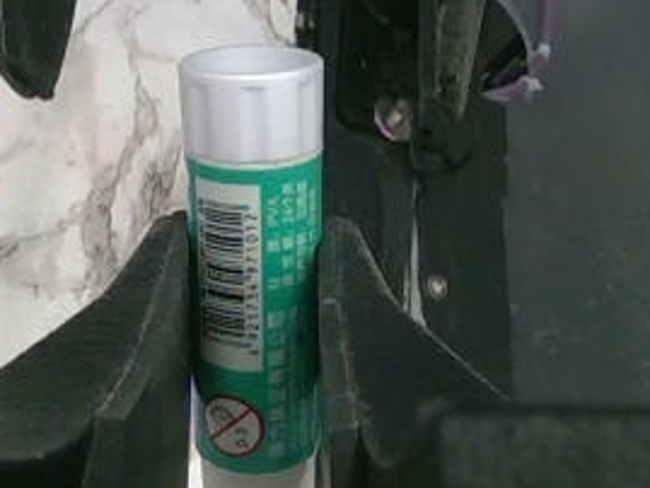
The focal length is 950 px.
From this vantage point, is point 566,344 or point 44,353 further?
point 566,344

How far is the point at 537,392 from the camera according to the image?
1.661ft

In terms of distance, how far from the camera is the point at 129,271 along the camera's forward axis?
11.8cm

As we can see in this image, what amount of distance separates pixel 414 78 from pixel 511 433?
0.522m

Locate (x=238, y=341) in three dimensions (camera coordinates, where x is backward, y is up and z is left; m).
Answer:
(-0.122, -0.012, 0.011)

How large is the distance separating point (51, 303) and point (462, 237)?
0.743ft

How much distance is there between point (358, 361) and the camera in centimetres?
9.1

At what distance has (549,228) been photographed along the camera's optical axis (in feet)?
1.831

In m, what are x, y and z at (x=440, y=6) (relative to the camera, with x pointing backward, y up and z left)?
(-0.117, 0.030, -0.015)

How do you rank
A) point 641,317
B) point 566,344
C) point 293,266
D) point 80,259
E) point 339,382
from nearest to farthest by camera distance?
point 339,382, point 293,266, point 80,259, point 566,344, point 641,317

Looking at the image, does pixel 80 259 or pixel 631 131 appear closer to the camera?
pixel 80 259

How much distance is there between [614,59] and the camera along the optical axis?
655mm

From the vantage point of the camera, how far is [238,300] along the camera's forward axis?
121mm

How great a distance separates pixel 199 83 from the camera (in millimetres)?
129

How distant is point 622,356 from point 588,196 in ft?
0.328

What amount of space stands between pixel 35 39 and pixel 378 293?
2.37 inches

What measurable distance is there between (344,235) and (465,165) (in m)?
0.419

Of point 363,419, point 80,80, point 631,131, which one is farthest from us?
point 631,131

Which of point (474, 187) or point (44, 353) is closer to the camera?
point (44, 353)

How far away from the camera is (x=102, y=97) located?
0.452 meters

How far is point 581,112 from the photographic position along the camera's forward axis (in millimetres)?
614

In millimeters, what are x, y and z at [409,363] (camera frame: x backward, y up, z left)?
(-91, -11, -8)

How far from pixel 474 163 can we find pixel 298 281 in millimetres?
446
